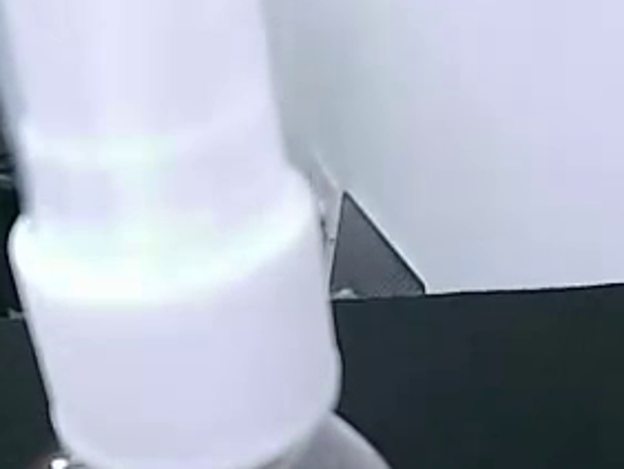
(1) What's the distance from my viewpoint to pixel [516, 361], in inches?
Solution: Approximately 11.8 in
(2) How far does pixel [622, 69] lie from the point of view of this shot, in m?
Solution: Approximately 0.707 m
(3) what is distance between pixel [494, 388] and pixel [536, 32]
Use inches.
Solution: Approximately 22.1 in
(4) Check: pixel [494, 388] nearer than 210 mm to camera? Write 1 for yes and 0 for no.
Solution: 0
